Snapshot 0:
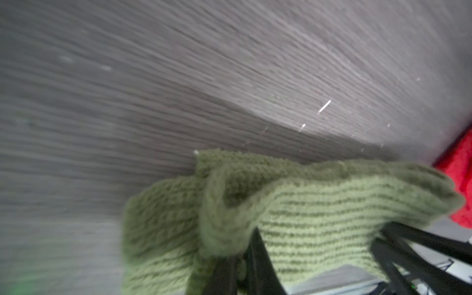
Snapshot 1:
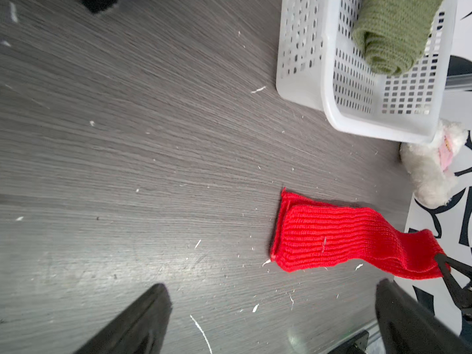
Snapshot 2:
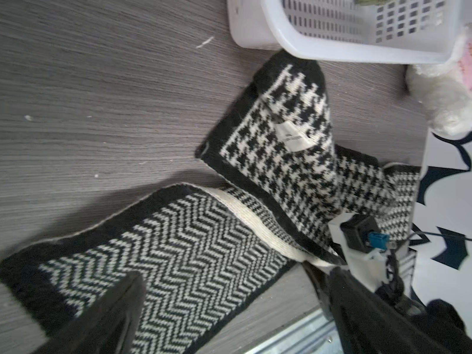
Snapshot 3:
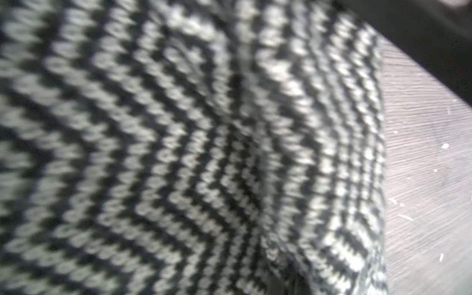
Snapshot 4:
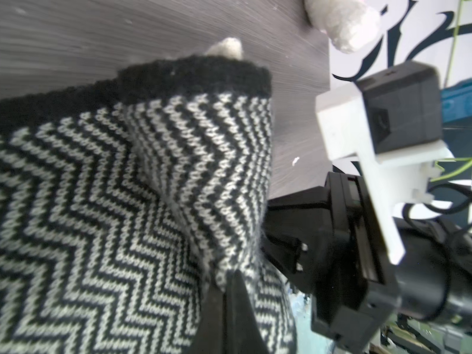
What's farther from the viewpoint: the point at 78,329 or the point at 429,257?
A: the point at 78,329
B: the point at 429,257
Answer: B: the point at 429,257
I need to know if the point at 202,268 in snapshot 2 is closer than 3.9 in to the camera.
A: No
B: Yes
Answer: A: No
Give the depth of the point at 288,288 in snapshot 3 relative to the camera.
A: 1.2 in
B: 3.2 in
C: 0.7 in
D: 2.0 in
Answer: B: 3.2 in
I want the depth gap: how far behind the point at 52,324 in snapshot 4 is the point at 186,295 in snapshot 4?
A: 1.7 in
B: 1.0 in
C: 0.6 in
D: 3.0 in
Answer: A: 1.7 in
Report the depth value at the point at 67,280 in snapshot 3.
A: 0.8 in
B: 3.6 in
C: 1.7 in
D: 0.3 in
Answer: B: 3.6 in
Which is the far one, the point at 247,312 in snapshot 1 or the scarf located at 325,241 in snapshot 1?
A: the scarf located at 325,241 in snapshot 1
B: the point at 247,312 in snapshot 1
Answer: A: the scarf located at 325,241 in snapshot 1
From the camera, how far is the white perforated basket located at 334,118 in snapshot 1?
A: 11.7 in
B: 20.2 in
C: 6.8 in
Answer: C: 6.8 in
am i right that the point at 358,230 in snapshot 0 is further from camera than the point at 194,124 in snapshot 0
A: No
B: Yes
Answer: B: Yes
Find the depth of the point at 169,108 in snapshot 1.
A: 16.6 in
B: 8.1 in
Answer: B: 8.1 in
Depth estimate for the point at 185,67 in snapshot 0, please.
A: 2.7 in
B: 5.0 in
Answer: A: 2.7 in
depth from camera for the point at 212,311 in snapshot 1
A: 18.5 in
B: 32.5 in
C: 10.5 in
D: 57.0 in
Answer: C: 10.5 in
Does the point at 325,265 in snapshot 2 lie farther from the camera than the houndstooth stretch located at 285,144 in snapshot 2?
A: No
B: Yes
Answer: B: Yes
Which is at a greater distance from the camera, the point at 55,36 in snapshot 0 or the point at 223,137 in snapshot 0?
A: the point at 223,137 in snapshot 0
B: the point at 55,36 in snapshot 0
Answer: A: the point at 223,137 in snapshot 0
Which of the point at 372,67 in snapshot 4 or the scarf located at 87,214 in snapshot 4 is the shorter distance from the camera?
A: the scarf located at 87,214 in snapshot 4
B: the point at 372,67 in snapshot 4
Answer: A: the scarf located at 87,214 in snapshot 4
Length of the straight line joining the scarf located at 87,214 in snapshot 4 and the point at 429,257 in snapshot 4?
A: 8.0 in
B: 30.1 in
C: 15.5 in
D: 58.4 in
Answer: A: 8.0 in
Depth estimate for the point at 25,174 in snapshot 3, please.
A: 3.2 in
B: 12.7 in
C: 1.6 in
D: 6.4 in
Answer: A: 3.2 in
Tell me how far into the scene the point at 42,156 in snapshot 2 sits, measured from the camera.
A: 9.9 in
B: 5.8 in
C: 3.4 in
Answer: B: 5.8 in
